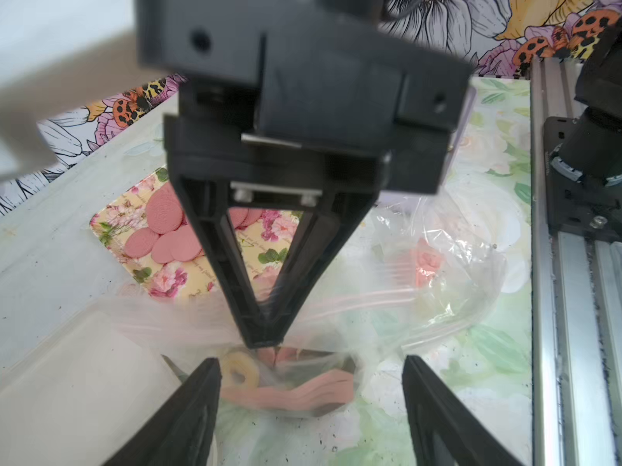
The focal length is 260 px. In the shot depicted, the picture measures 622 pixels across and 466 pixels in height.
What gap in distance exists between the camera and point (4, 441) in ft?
0.745

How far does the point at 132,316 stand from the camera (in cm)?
27.8

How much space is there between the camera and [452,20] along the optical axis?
0.503 m

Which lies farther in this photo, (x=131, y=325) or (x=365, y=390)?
(x=131, y=325)

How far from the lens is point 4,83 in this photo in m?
0.061

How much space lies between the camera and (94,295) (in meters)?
0.305

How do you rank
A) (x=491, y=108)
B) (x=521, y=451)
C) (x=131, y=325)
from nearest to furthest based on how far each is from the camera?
1. (x=521, y=451)
2. (x=131, y=325)
3. (x=491, y=108)

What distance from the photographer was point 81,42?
0.197 feet

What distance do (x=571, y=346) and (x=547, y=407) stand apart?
5.4 centimetres

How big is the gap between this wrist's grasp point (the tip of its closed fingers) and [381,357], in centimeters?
14.5

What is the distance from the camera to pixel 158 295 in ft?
0.945

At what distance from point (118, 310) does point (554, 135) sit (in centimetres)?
56.3

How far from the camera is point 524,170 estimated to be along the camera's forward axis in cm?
32.2

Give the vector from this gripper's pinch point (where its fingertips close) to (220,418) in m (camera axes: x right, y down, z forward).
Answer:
(-0.073, 0.090, 0.117)

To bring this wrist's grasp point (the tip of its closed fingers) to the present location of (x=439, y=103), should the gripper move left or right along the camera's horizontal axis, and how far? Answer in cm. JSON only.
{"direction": "right", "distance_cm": 2.8}

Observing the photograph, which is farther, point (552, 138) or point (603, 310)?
point (552, 138)

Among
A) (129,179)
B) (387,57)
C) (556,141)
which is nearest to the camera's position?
(387,57)

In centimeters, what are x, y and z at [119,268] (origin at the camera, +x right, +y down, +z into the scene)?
(-23.3, 4.0, 32.3)

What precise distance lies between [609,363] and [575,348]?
0.069ft

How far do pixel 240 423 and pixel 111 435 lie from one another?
10.7 cm

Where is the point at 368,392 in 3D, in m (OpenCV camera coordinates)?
(0.045, 0.118, 0.209)

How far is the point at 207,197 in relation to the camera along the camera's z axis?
82 mm

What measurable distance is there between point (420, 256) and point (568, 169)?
0.671 ft

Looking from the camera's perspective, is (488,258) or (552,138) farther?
(552,138)

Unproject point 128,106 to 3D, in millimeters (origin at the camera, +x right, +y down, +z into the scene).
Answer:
(-396, -257, 568)

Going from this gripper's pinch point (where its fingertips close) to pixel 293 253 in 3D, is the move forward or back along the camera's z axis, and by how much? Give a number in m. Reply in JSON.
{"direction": "forward", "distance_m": 0.021}

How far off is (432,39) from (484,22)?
0.093 meters
